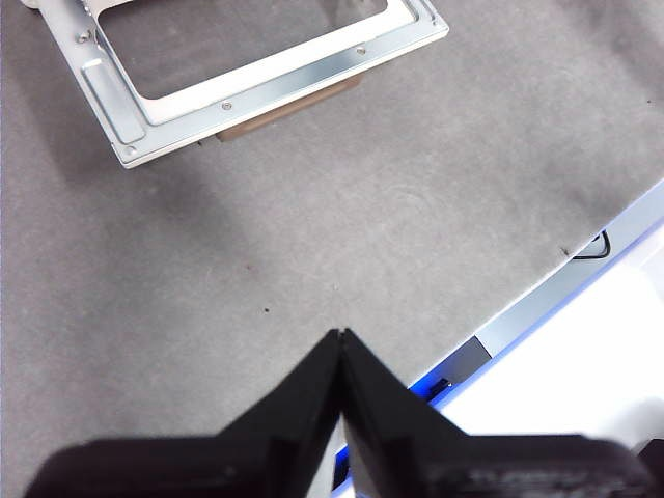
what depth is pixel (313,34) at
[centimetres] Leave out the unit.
43.7

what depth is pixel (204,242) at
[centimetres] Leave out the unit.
36.8

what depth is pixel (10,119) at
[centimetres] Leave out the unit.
36.6

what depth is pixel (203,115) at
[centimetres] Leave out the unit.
34.4

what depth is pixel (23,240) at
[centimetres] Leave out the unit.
34.4

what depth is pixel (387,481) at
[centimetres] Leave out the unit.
7.0

